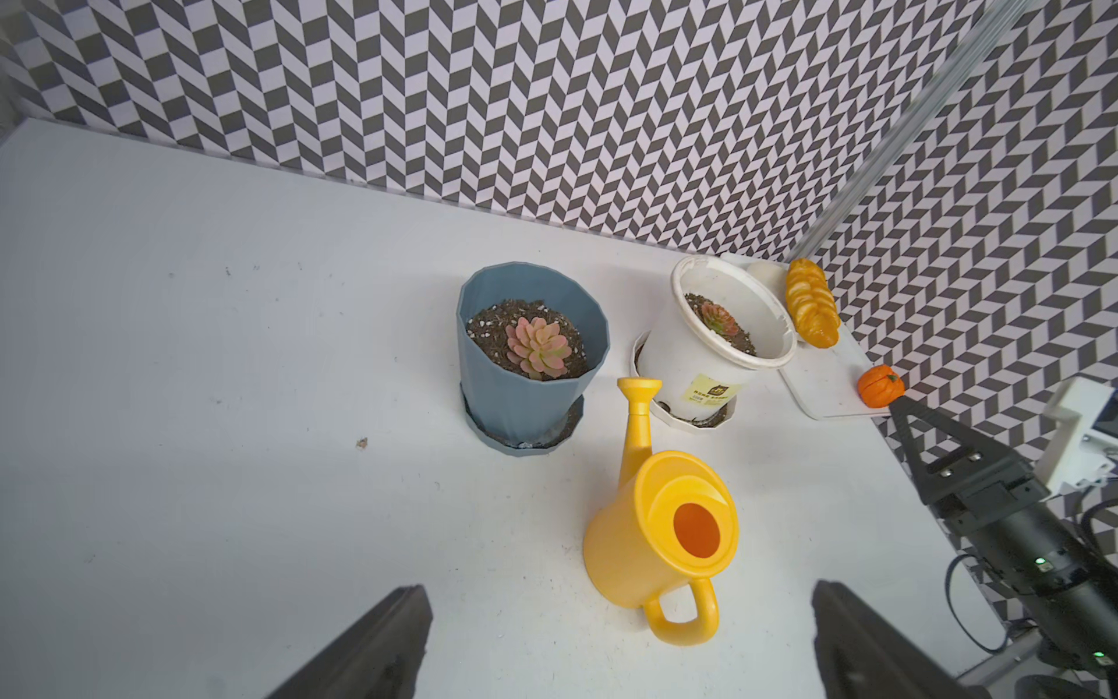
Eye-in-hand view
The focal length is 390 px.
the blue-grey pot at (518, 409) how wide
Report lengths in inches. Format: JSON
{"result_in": 5.6}

